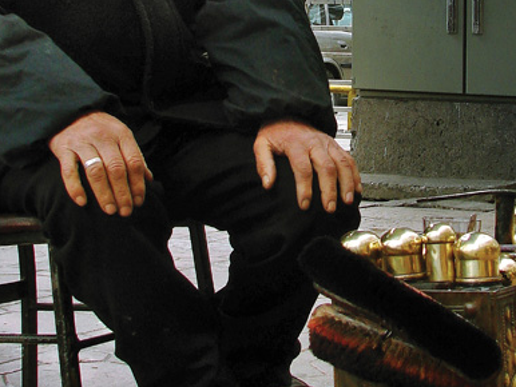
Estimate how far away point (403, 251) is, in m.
2.340
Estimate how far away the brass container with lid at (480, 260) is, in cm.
231.6
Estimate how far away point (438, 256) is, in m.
2.338
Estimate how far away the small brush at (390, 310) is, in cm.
212.9
